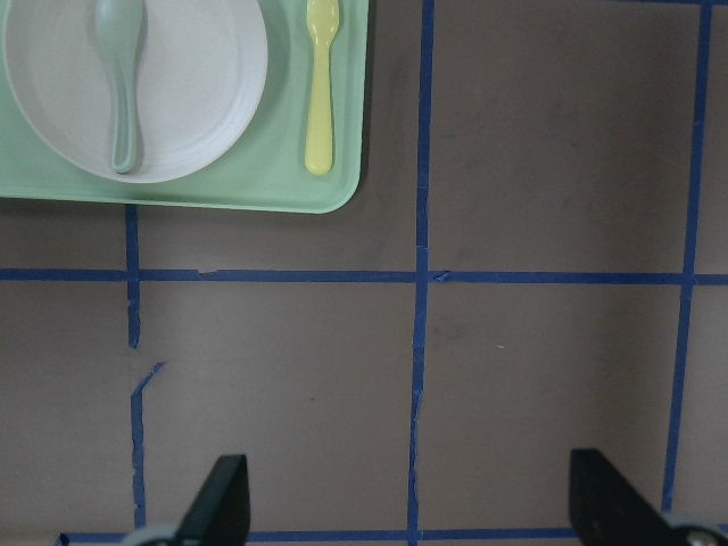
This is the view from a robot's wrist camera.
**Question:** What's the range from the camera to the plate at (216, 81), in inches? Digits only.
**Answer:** 16.9

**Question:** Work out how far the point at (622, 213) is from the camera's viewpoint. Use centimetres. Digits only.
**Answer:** 46.0

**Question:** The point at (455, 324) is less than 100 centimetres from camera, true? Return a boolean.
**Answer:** True

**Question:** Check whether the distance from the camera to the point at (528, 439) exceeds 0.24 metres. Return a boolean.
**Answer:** True

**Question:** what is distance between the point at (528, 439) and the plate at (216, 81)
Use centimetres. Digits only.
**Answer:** 41.2

